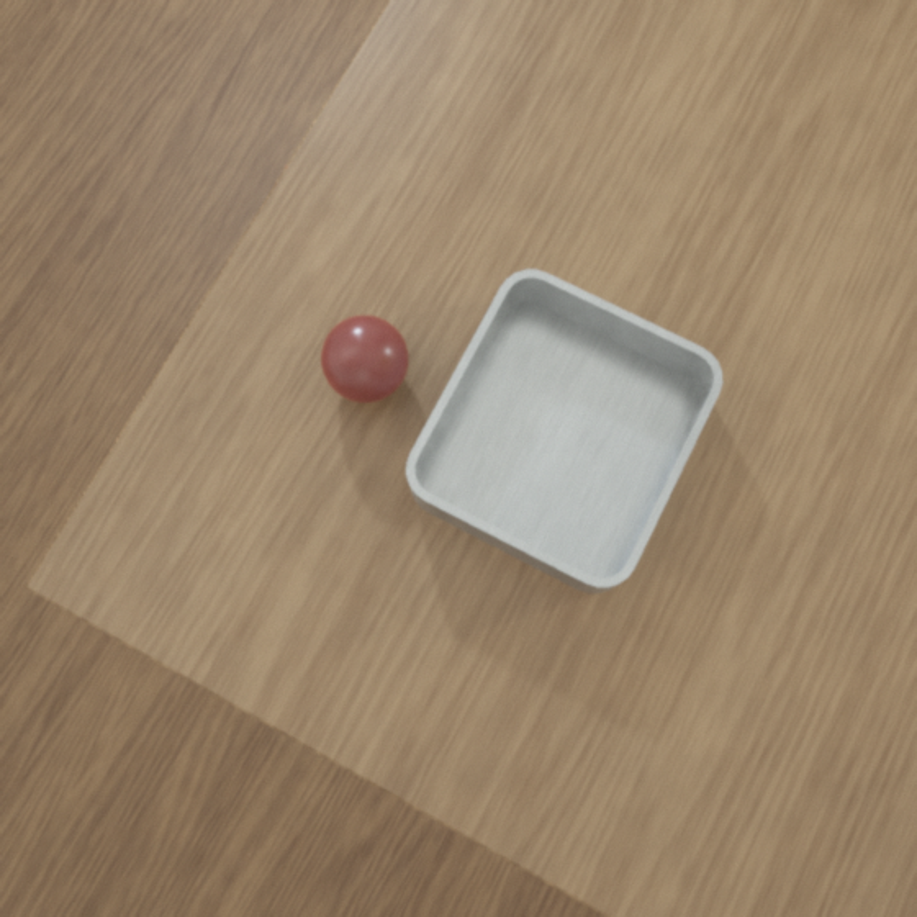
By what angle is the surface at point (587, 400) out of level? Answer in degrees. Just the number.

0

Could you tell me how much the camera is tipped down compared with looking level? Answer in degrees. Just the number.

78

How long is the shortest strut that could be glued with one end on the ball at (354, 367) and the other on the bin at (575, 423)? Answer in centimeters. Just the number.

3.5

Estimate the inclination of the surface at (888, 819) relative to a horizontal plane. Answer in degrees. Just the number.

0

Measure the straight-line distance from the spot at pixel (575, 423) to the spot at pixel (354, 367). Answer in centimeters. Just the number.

17.9

